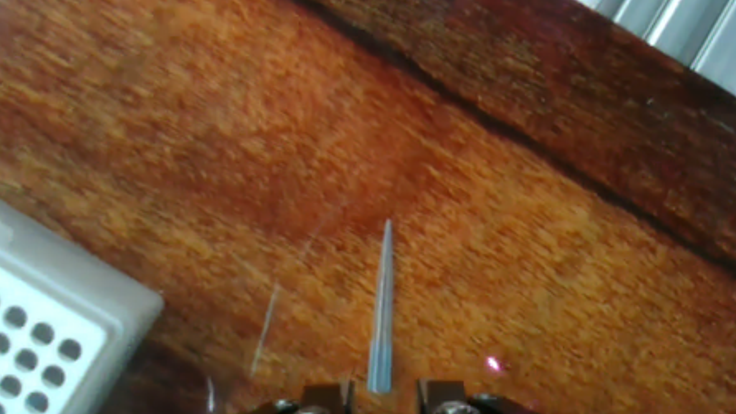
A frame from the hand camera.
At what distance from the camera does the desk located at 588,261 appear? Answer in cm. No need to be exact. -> 31
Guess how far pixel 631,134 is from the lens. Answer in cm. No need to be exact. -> 31
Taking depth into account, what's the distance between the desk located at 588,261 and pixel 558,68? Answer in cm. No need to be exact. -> 8
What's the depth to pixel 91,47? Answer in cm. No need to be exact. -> 31
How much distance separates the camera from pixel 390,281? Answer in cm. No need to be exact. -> 31
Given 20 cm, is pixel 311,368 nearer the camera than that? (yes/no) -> no
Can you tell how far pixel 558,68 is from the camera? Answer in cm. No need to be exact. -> 31
